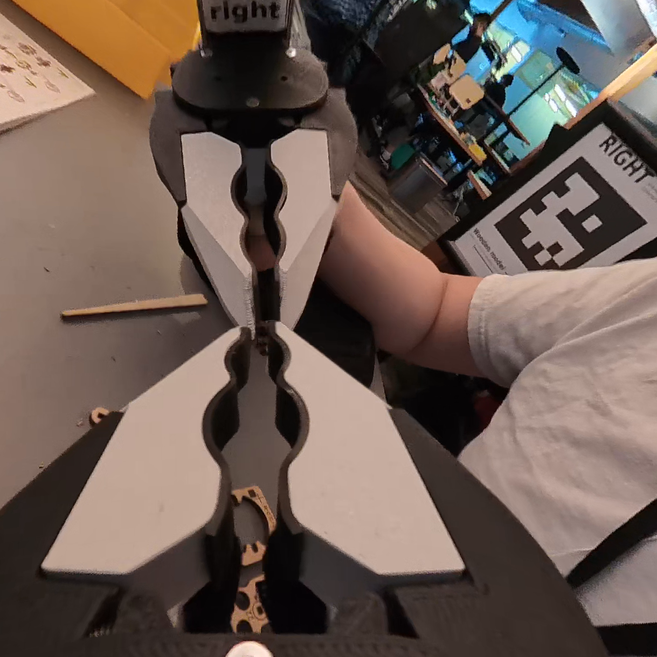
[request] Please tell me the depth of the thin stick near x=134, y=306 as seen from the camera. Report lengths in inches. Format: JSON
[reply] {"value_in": 9.4}
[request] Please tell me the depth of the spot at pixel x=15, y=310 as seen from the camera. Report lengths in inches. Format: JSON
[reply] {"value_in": 7.4}
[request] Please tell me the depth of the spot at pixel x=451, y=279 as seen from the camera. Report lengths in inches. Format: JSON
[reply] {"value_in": 18.7}
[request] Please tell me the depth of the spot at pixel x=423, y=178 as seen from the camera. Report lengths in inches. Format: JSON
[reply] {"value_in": 171.4}
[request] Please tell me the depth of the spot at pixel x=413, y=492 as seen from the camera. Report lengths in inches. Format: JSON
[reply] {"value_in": 3.0}
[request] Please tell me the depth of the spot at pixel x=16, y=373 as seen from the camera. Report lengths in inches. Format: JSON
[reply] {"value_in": 6.7}
